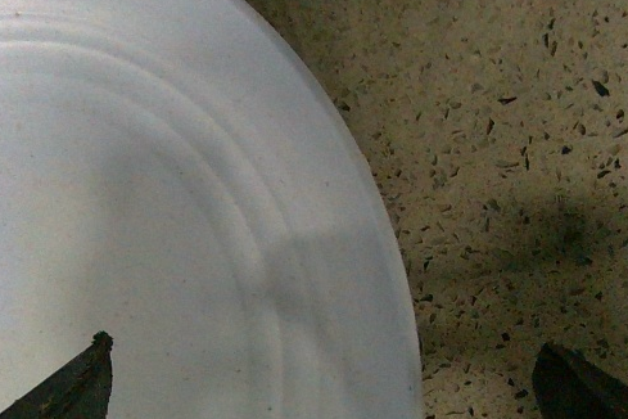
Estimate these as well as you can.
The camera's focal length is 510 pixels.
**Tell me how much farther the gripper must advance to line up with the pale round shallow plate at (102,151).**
0.046 meters ahead.

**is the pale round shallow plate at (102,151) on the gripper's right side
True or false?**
False.

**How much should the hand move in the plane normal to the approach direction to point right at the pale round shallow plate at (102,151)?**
Move the gripper 0.051 meters left and 0.026 meters up.

